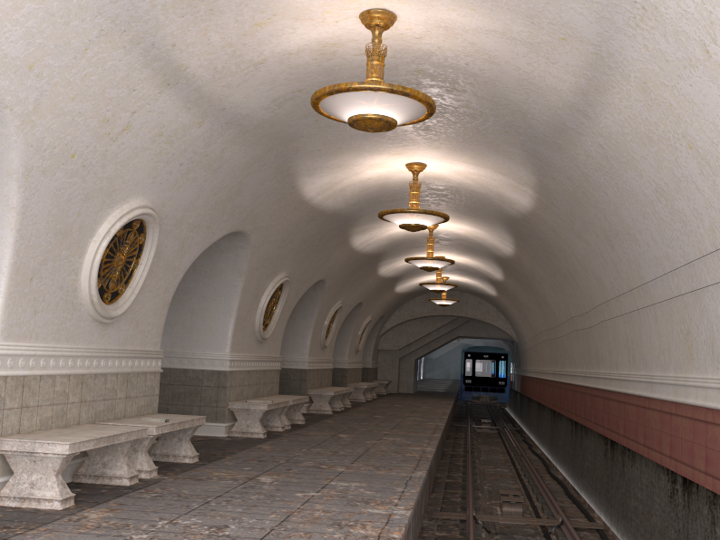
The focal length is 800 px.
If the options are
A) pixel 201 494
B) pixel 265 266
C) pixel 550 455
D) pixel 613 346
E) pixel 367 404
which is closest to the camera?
pixel 201 494

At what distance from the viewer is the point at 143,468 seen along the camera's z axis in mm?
7715

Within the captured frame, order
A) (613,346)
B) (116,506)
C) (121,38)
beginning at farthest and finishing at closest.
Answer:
(613,346) → (116,506) → (121,38)

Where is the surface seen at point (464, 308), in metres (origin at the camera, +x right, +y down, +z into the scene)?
(3.95, 1.45, 30.11)

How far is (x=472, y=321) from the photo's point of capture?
32.5 metres

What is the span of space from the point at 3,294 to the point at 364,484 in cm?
379

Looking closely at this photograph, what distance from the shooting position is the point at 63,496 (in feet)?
20.0

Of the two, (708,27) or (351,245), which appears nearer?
(708,27)

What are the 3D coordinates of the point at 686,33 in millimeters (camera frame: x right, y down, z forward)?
(1905, -1376, 4664)

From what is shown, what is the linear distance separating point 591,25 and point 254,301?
27.4 ft

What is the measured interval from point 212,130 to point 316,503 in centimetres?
366

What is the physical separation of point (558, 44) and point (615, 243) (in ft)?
11.7

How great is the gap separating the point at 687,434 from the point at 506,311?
2024 centimetres

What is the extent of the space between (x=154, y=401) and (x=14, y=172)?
4032 mm

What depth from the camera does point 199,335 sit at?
39.9 ft

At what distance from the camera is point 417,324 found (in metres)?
31.2

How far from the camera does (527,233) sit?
1328cm

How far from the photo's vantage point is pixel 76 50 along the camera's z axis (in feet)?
18.2

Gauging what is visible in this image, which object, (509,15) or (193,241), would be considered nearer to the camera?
(509,15)

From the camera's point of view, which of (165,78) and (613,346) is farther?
(613,346)

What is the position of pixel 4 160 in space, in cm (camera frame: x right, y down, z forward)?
(-251, -77, 580)

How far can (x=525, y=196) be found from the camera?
36.3ft

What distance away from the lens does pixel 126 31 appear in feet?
18.8
